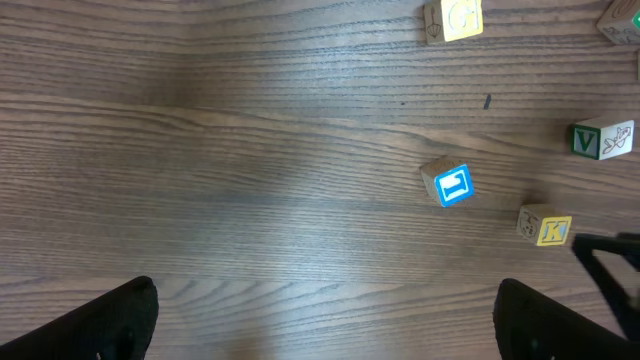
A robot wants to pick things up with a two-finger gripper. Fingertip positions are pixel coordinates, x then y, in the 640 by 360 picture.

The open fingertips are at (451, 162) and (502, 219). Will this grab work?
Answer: No

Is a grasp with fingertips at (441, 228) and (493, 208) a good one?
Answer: No

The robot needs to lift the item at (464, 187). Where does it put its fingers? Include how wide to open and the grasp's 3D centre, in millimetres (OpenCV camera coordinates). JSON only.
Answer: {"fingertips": [[439, 211], [443, 140]], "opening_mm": 69, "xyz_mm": [110, -4, 297]}

